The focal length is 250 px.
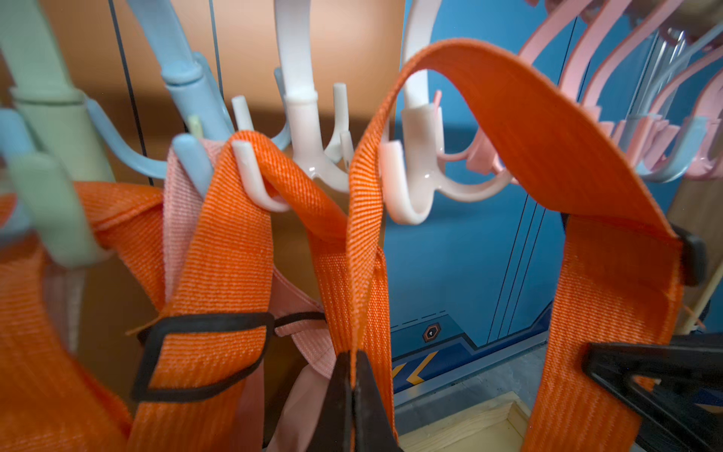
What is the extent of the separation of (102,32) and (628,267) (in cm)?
37.9

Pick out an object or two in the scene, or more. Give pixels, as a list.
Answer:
- orange strap [528,117]
- white hook [415,168]

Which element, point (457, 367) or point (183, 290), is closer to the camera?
point (183, 290)

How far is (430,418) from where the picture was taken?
47.7 cm

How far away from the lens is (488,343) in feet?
2.058

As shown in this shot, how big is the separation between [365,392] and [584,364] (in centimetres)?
12.2

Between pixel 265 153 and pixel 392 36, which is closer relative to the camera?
pixel 265 153

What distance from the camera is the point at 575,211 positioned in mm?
119

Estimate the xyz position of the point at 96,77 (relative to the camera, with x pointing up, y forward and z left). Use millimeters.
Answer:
(114, 213, 216)

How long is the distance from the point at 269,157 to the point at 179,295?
5.3cm

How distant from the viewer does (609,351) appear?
115mm

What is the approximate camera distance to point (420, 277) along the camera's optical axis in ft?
1.482

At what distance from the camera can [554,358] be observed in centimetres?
13.2

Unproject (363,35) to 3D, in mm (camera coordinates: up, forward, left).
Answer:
(195, 283, -11)

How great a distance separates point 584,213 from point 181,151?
0.546ft

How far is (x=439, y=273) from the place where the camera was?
18.45 inches

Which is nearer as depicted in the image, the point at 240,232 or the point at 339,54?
the point at 240,232

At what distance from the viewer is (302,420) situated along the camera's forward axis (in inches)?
13.19
